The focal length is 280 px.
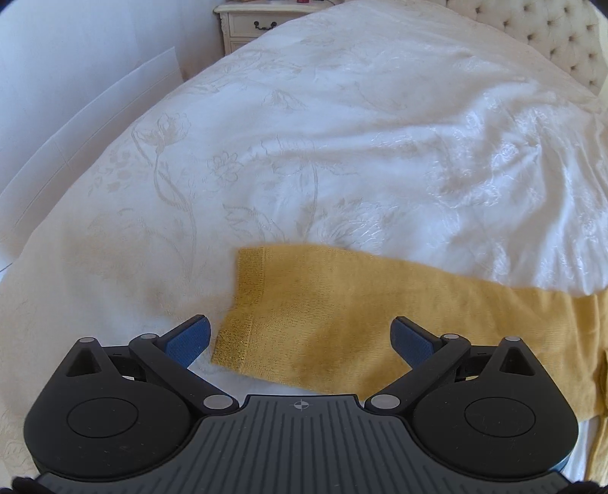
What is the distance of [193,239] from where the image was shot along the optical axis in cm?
18.8

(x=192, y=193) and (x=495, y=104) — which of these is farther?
(x=495, y=104)

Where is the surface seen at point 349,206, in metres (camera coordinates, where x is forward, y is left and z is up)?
(0.221, -0.039, 0.038)

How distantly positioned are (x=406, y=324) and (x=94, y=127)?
112.3cm

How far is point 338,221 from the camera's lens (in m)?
0.213

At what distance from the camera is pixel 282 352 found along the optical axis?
0.538 ft

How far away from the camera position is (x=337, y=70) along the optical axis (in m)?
0.340

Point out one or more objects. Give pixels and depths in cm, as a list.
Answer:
- outstretched sleeve [323, 304]: 18.1 cm

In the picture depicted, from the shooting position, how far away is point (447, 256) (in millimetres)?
215

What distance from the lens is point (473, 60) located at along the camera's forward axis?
0.479 meters

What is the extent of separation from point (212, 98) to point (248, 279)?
0.670ft

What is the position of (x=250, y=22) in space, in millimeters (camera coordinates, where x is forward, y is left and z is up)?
(994, 237, 1102)

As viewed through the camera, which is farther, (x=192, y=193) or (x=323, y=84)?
(x=323, y=84)

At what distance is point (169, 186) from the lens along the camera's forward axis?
199 millimetres

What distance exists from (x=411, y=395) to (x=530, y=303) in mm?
226

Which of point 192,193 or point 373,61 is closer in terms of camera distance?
point 192,193

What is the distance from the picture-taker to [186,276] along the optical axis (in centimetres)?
17.8

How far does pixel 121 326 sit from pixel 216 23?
5.044 feet
